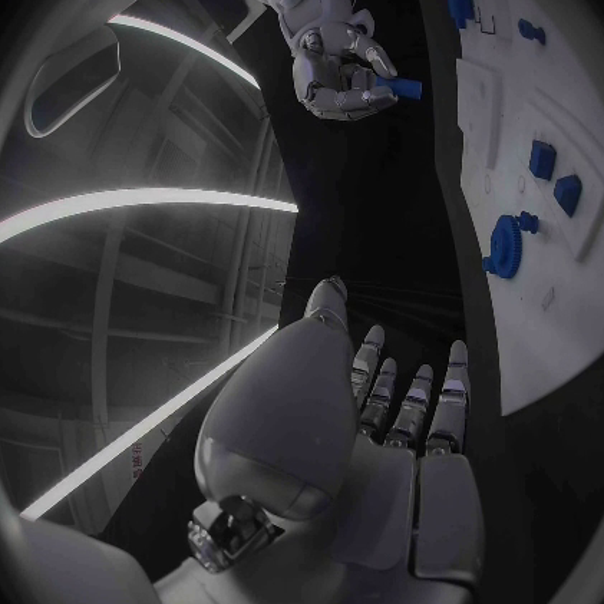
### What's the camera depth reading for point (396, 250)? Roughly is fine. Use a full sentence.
The camera sees point (396, 250) at a depth of 4 ft.

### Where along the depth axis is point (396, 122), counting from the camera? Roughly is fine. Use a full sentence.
The camera's distance to point (396, 122) comes out to 3 ft.

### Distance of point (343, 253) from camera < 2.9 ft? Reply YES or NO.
NO

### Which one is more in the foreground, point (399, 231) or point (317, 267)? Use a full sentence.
For point (399, 231) versus point (317, 267), closer to the camera is point (399, 231).

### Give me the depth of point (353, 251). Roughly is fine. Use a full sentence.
From the viewpoint of this photo, point (353, 251) is 5 ft away.

